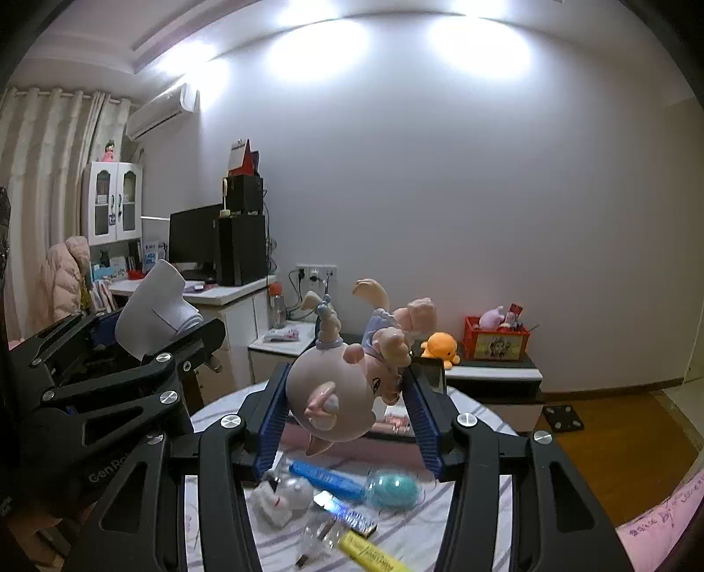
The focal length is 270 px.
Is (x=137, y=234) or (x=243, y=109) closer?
(x=243, y=109)

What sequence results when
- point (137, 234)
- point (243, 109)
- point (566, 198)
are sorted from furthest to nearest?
1. point (137, 234)
2. point (243, 109)
3. point (566, 198)

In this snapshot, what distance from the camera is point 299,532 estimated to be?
0.21 m

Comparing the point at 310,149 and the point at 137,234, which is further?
the point at 137,234

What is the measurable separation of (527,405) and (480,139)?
4.426ft

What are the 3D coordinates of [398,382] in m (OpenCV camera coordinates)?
(0.021, 0.033, 0.105)

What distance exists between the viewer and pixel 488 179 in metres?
1.16

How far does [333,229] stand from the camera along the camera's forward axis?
1.44 metres

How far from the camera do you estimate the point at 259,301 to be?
1397 millimetres

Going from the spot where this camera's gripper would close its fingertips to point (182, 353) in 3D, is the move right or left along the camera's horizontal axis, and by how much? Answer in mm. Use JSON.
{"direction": "left", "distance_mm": 76}

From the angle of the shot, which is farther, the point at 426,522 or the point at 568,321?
the point at 568,321

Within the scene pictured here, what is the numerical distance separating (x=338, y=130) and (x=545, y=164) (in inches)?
46.41

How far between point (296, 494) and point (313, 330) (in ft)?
4.13

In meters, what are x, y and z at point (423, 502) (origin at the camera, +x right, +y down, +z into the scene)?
(0.091, 0.235, 0.244)

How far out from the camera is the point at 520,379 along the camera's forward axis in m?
1.00

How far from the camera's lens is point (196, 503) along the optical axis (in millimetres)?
218

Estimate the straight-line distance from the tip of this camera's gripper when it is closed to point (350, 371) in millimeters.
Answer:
39

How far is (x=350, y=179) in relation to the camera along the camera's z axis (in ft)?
4.41

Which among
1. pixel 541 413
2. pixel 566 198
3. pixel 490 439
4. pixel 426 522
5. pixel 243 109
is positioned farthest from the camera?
pixel 243 109

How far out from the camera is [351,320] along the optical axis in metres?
1.54

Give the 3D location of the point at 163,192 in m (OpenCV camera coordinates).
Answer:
(-1.470, -0.877, 1.695)

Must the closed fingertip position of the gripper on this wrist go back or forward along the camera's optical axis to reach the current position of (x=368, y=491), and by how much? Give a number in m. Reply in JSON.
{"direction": "forward", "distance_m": 0.130}

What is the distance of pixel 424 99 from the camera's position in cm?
112.3

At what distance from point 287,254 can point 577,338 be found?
1.86 meters

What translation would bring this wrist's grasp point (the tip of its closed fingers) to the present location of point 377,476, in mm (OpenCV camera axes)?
(35, 167, 139)

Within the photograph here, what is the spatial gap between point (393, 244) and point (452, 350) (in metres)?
0.61

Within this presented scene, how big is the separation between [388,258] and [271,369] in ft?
2.71
